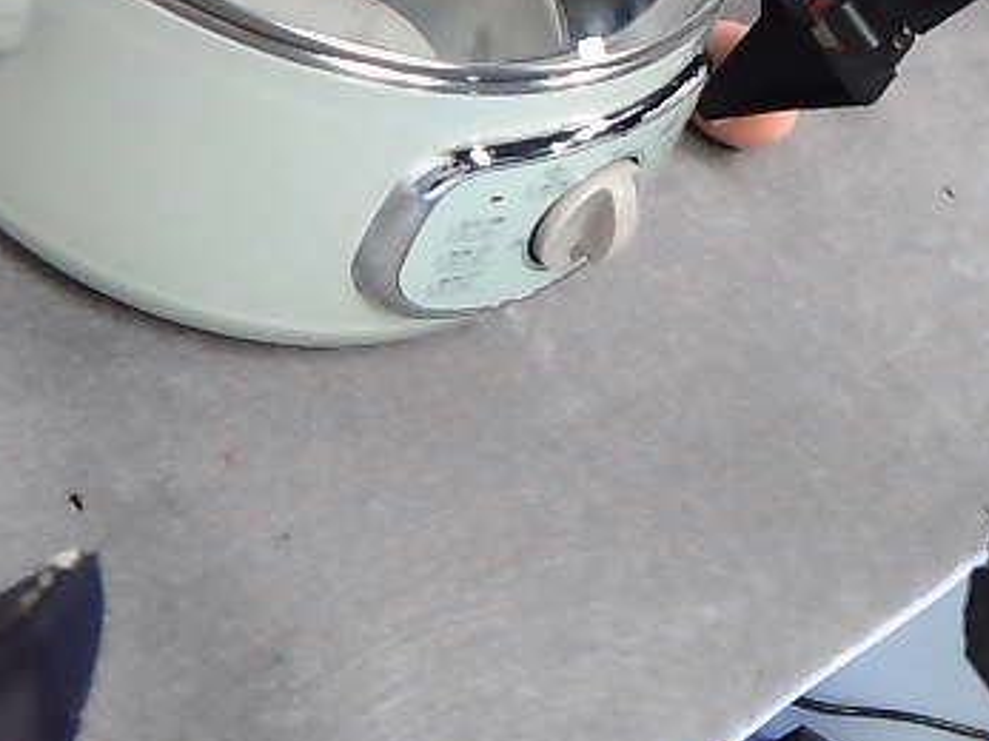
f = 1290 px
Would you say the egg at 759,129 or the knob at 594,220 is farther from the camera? the egg
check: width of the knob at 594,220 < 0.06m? yes
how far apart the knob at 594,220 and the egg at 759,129 approximately 188mm
